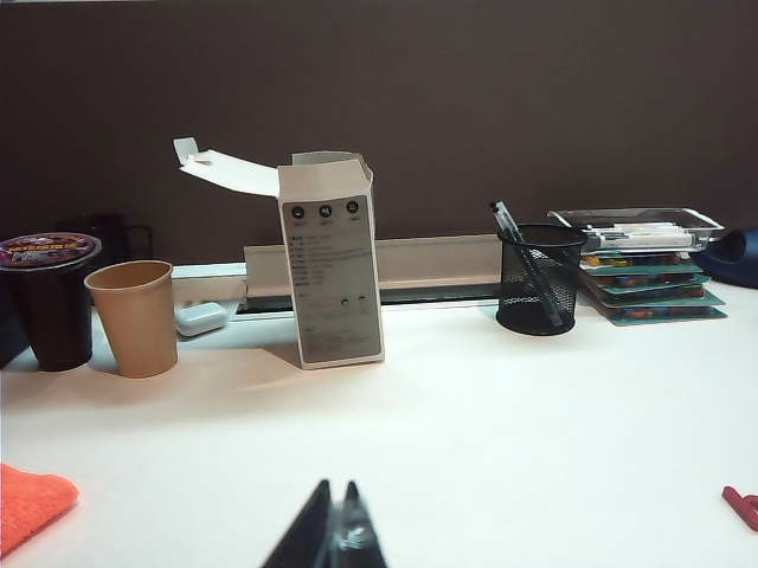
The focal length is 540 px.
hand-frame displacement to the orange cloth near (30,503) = 21.4 centimeters left / 20.0 centimeters down / 15.8 centimeters forward
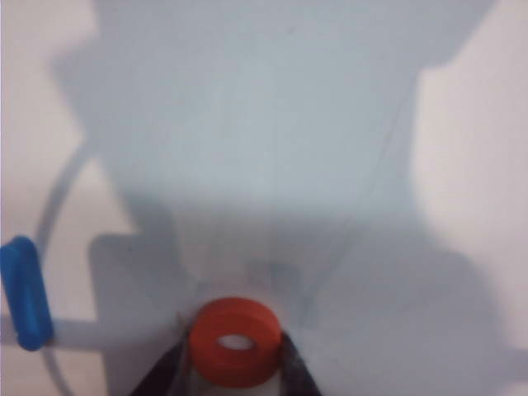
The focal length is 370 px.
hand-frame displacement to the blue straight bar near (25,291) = 5.3 centimeters left / 1.1 centimeters up / 0.5 centimeters forward
